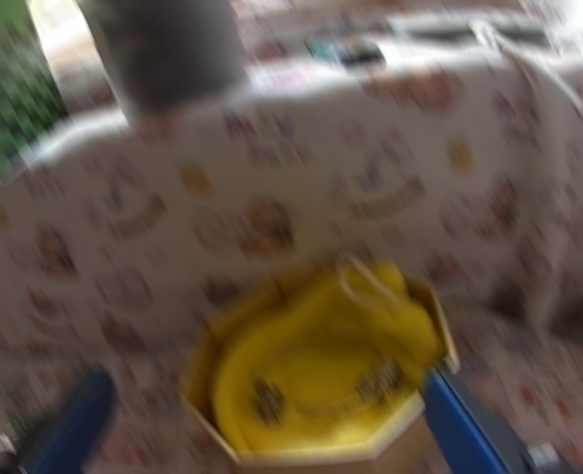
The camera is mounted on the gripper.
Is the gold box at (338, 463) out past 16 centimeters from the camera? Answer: no
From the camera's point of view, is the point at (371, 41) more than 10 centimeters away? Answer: yes
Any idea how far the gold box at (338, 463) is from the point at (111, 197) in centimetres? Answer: 17.1 centimeters or so.
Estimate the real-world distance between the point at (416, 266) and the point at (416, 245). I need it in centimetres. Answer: Close to 1.5 centimeters.
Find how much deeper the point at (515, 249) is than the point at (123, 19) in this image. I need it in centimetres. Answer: The point at (515, 249) is 5.4 centimeters farther back.
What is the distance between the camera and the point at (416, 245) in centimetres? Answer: Around 21.9 centimeters.
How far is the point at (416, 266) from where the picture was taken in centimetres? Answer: About 22.8 centimeters.
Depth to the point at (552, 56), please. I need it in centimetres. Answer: 17.1 centimeters from the camera.
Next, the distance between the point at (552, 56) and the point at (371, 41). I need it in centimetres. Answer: About 10.8 centimeters apart.
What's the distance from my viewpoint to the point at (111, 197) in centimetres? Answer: The camera is 20.2 centimeters from the point at (111, 197).
